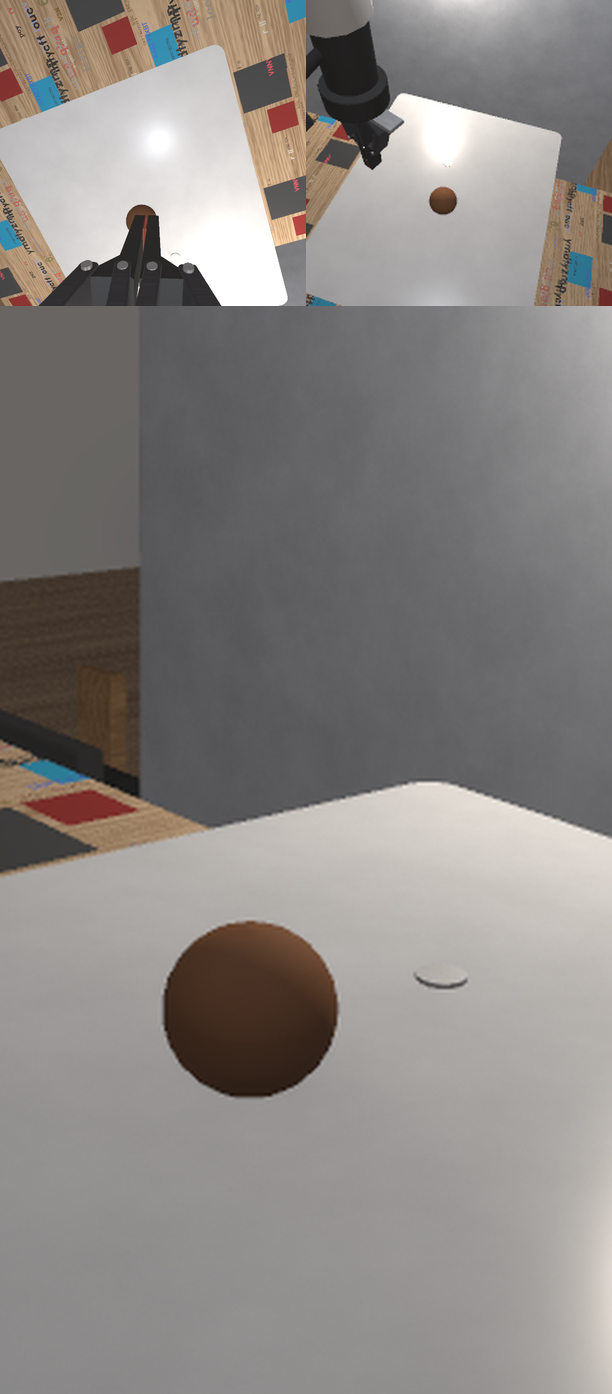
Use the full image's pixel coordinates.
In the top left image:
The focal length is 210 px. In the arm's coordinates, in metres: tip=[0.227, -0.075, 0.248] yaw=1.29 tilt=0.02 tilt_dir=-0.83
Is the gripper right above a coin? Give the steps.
Coin: at (174, 257)
Going straight down, the gripper lands at: (159, 150)
Error right in the picture ≈ 0.035 m
Error up in the picture ≈ -0.223 m
Picture right, in the arm's axes = (cos(yaw), sin(yaw)) = (cos(1.29), sin(1.29)) = (0.277, 0.961)
Picture up, in the arm's axes = (-sin(yaw), cos(yaw)) = (-0.961, 0.277)
Move = error right × picture right + error up × picture up = 0.035 × (0.277, 0.961) + (-0.223) × (-0.961, 0.277) = (0.224, -0.028) m
Goal = tip + move = (0.227, -0.075) + (0.224, -0.028) = (0.451, -0.103) m
Length of the move = √(0.224² + (-0.028)²) = 0.226 m
Lined up (within 0.02 m)? 0.226 ≥ 0.02, so no
